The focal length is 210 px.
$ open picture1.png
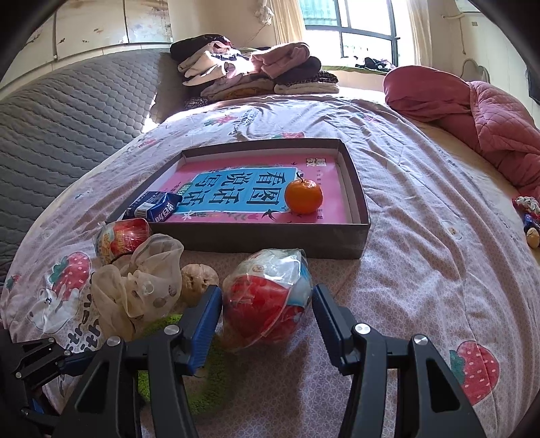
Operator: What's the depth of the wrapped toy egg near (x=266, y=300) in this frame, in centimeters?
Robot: 9.9
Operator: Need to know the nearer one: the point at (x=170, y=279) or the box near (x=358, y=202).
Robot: point at (x=170, y=279)
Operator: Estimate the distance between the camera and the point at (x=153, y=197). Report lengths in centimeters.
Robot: 24.1
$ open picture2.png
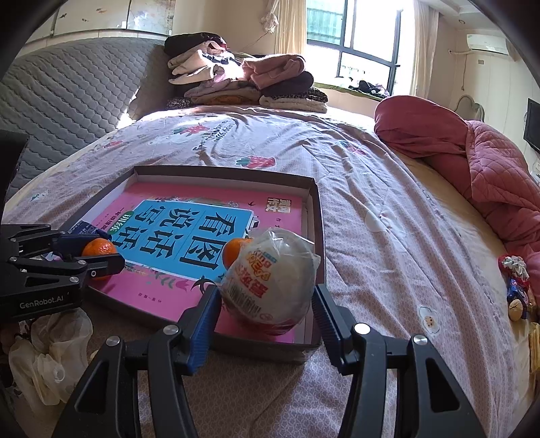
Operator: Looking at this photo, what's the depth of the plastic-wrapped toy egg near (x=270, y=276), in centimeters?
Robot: 10.0
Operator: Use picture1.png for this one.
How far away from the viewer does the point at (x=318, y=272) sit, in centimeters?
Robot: 16.1
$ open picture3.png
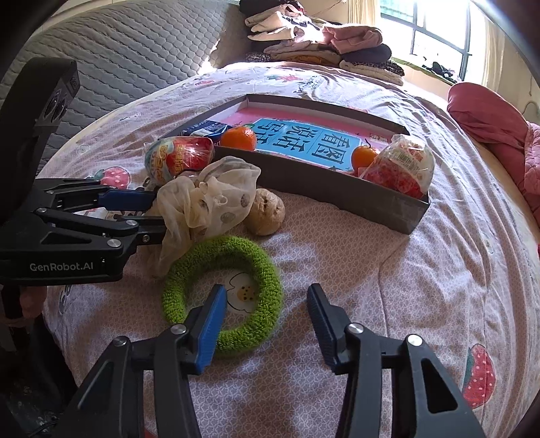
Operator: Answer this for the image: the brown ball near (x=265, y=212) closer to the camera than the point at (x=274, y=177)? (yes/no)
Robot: yes
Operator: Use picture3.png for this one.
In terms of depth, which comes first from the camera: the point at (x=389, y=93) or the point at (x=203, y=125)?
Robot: point at (x=203, y=125)
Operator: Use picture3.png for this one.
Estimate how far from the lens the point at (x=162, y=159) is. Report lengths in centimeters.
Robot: 15.8
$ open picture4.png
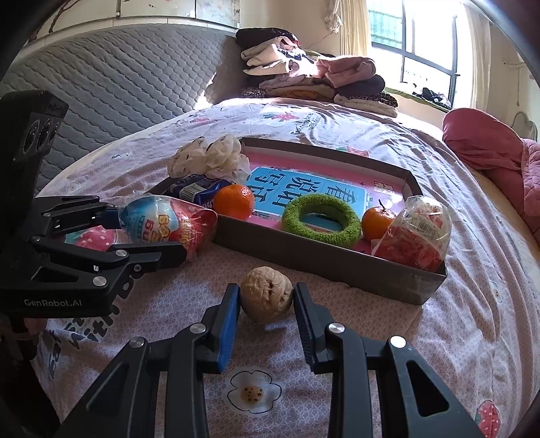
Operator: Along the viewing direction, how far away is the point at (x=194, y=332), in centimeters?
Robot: 7.5
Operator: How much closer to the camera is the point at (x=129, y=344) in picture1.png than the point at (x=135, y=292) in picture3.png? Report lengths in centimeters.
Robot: 6.3
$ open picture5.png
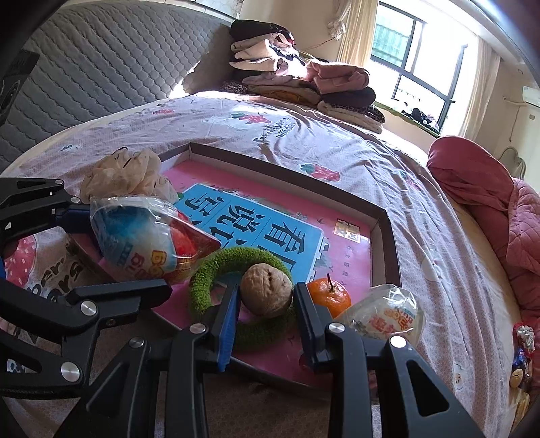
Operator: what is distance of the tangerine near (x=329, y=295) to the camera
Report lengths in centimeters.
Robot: 12.5
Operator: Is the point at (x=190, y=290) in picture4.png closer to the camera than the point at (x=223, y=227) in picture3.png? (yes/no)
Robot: no
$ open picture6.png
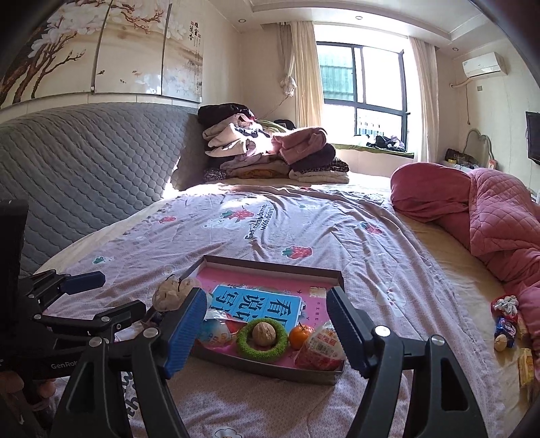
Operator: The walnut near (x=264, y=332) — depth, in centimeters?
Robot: 26.1
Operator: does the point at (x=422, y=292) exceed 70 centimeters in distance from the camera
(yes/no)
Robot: no
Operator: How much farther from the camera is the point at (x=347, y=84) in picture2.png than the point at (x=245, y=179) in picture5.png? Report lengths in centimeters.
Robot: 186.5
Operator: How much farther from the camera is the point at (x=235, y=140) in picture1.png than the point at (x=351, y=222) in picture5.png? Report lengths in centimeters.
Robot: 19.1
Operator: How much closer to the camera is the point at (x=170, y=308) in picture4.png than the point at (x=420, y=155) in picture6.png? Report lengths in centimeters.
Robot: 190.4
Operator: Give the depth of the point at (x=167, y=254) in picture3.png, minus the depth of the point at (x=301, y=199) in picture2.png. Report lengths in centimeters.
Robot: -16.4
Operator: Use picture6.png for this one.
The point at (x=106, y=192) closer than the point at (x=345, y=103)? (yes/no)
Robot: yes
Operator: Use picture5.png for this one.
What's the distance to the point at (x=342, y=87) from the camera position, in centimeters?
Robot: 82.1
